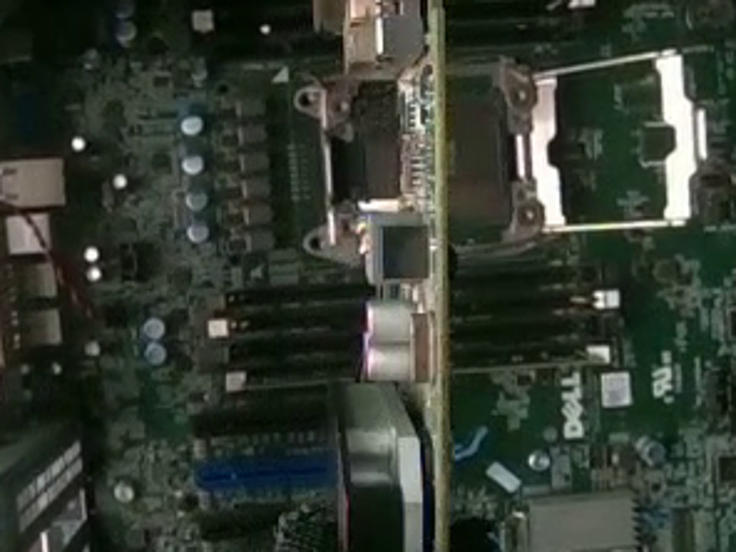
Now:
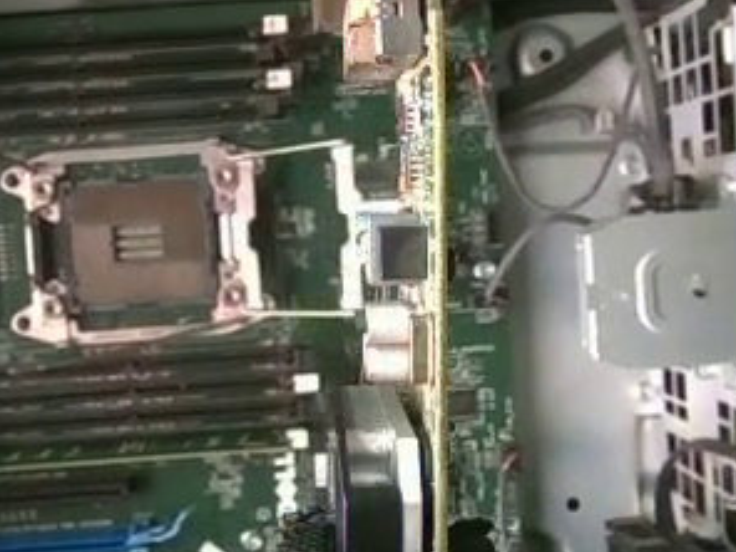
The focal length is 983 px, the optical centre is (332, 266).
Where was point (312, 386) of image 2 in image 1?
[612, 302]
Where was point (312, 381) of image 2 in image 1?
[612, 297]
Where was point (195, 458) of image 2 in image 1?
[484, 378]
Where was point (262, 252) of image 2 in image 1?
[561, 170]
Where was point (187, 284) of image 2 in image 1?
[479, 205]
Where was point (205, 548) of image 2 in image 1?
[492, 469]
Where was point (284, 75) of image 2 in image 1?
out of view
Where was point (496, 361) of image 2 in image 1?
out of view
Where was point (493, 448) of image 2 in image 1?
out of view
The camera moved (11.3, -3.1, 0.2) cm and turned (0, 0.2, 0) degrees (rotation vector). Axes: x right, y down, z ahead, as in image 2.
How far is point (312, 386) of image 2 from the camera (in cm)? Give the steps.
In image 1: (612, 302)
Lens distortion: small
Corrected for the turn = (612, 302) rotated by (0, -0.2, 0) degrees = (608, 302)
Parallax in x = 608 - 312 = 296 px
Pixels from centre = 608 - 332 = 276 px
Depth = (focal length * move right - pixels from centre * move ahead) / parallax = (983 * 11.3 - 276 * 0.2) / 296 = (11107.9 - 55.2) / 296 = 11052.7 / 296 = 37.3 cm
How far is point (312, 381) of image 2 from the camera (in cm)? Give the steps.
In image 1: (612, 297)
Lens distortion: small
Corrected for the turn = (612, 297) rotated by (0, -0.2, 0) degrees = (608, 297)
Parallax in x = 608 - 312 = 296 px
Pixels from centre = 608 - 332 = 276 px
Depth = (focal length * move right - pixels from centre * move ahead) / parallax = (983 * 11.3 - 276 * 0.2) / 296 = (11107.9 - 55.2) / 296 = 11052.7 / 296 = 37.3 cm
